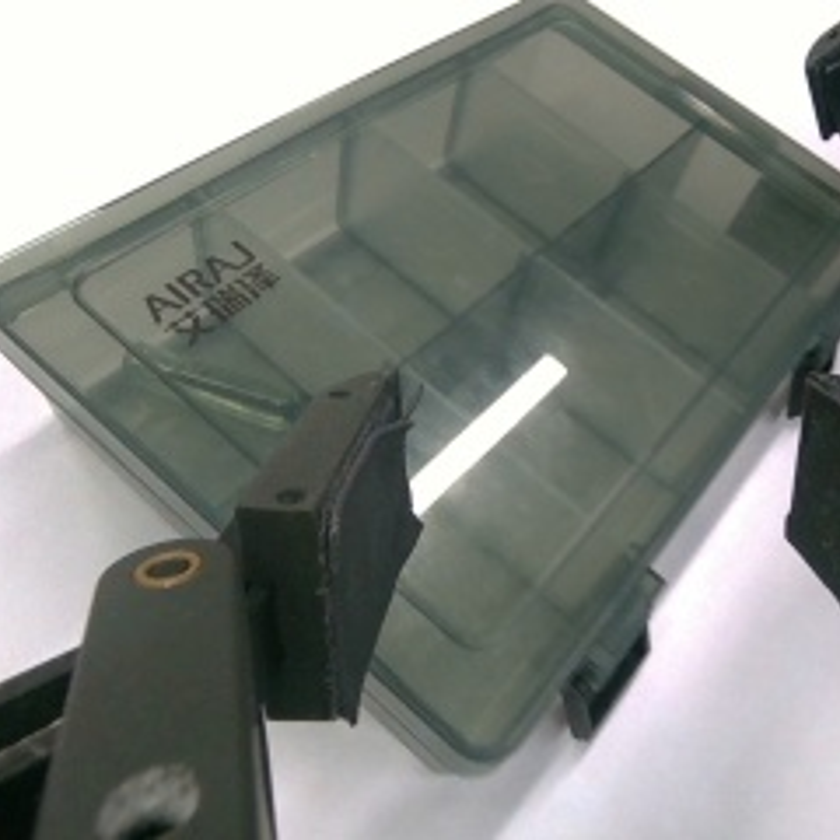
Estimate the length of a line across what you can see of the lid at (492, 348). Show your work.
Real span ~ 13.6 cm
Edge pixels: (236, 143), (687, 504)
Apparent span = sqrt((687 - 236)**2 + (504 - 143)**2) = 578 px
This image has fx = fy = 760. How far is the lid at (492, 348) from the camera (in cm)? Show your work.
Distance from the camera = focal length * real span / apparent span = 760 * 13.6 / 578 = 17.9 cm
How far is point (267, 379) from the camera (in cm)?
15.2
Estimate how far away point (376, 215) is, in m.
0.186
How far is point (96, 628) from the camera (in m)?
0.063
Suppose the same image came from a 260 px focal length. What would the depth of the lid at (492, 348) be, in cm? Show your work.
Distance from the camera = focal length * real span / apparent span = 260 * 13.6 / 578 = 6.1 cm
